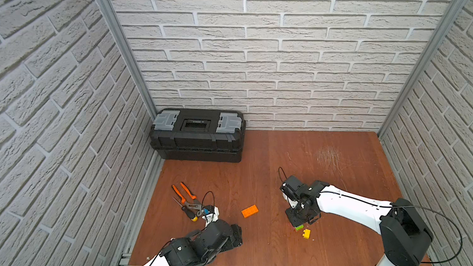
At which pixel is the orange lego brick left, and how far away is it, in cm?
(252, 209), 94.3 cm
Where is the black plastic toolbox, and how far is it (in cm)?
(199, 134), 98.4 cm
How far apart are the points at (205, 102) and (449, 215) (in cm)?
110.0
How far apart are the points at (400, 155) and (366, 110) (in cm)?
27.3
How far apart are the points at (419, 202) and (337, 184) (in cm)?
33.9
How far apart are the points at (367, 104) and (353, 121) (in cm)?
12.1
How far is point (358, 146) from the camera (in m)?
1.184
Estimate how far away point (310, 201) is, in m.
0.633
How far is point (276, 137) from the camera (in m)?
1.226
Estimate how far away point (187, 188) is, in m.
0.996
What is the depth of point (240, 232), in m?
0.765
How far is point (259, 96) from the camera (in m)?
1.097
